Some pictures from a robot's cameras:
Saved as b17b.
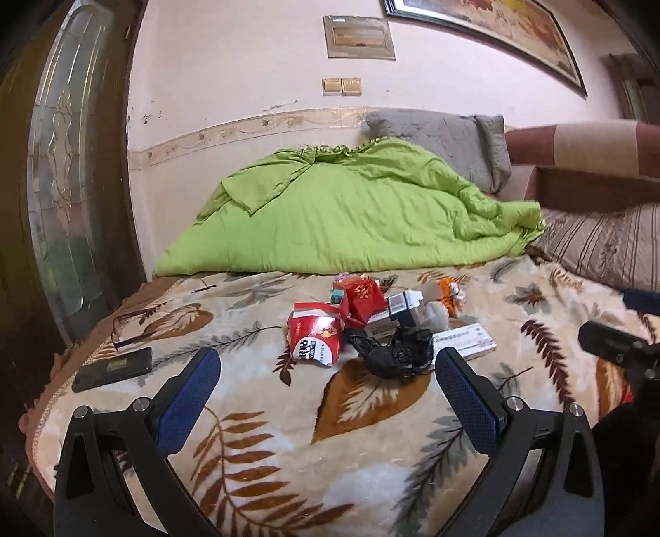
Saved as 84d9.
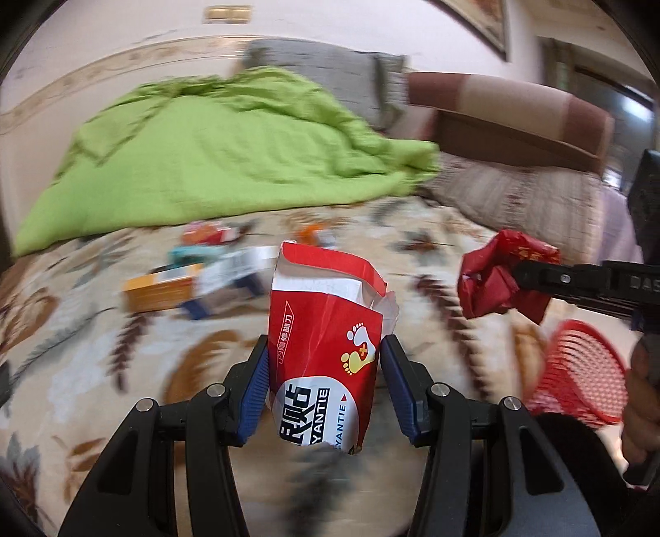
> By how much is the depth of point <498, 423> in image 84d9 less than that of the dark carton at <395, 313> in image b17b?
0.270 meters
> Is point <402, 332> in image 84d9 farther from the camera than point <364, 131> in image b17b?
nope
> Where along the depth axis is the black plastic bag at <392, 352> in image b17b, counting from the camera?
0.259 meters
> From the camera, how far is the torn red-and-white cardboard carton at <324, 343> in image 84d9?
0.095 meters
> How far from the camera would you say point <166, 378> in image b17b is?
0.277 meters
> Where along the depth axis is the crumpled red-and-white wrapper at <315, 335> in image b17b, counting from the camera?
0.329 meters
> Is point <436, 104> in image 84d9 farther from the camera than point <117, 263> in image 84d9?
yep
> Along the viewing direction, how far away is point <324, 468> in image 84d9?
0.144 meters
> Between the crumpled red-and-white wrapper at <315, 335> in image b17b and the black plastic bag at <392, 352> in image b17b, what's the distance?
0.111 meters
